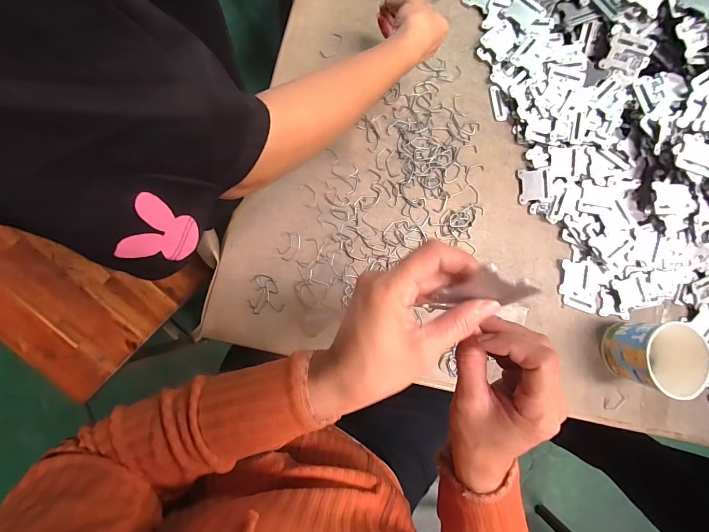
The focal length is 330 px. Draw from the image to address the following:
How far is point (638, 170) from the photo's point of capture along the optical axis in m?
0.456

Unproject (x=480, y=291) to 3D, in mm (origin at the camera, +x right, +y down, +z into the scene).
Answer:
(77, 16, 205)

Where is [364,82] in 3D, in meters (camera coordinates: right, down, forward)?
(0.008, -0.150, 0.270)

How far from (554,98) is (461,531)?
512mm

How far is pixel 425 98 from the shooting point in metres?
0.463

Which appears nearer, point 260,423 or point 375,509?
point 260,423

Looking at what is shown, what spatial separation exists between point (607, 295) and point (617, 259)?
57 mm

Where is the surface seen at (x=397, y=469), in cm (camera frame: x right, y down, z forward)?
(6.3, 29.5, 48.7)

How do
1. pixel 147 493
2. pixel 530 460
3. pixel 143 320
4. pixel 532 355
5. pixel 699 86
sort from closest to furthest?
pixel 532 355 < pixel 147 493 < pixel 699 86 < pixel 143 320 < pixel 530 460

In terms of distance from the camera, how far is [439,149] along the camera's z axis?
460 millimetres

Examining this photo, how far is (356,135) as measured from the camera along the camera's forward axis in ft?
1.460

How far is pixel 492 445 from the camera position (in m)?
0.217

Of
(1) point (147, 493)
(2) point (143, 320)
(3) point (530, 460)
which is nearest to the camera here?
(1) point (147, 493)

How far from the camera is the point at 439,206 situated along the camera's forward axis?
45.6 cm

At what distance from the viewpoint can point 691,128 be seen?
0.418 meters

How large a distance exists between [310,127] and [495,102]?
0.371 m

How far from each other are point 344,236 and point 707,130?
0.473 m

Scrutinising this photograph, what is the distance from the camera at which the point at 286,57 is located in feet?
1.429

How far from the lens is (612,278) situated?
18.70 inches

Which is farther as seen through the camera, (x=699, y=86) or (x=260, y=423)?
(x=699, y=86)

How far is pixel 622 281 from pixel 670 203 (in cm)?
11.7

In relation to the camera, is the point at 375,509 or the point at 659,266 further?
the point at 659,266

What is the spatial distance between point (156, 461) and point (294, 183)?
12.39 inches
